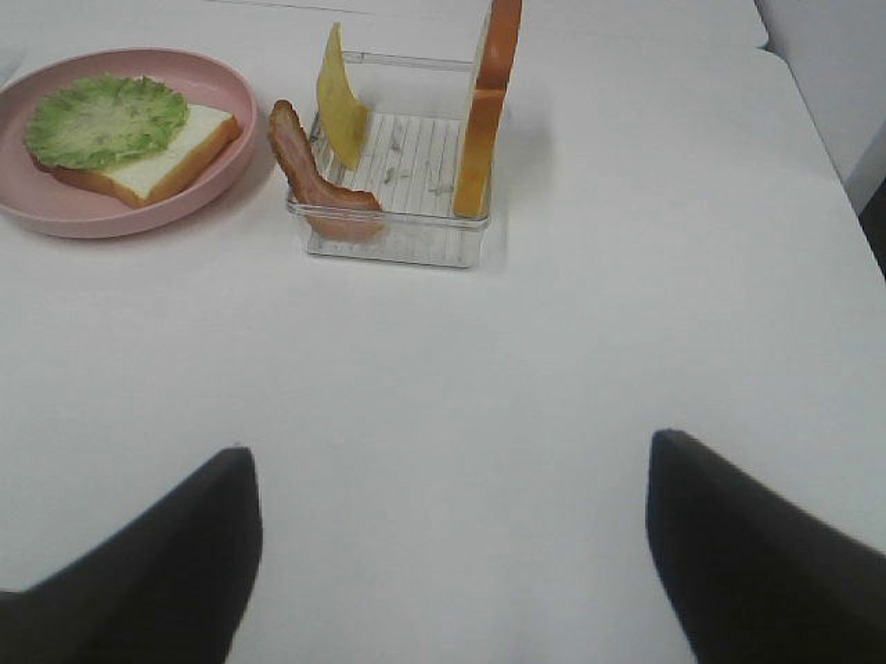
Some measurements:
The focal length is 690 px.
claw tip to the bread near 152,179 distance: 429mm
